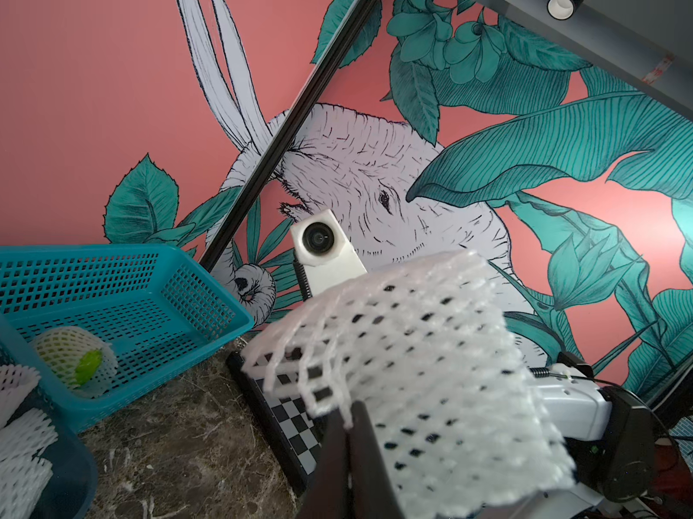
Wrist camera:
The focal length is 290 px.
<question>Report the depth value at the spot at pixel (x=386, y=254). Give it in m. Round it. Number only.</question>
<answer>0.74</answer>
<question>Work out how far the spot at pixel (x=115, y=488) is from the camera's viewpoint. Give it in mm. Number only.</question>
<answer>358</answer>
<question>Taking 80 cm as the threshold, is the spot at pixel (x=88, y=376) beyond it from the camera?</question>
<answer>no</answer>
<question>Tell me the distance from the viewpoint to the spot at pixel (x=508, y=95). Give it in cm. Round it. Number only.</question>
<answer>64</answer>
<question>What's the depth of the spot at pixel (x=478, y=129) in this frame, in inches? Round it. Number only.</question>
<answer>26</answer>
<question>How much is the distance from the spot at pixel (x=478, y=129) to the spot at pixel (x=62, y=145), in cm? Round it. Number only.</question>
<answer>76</answer>
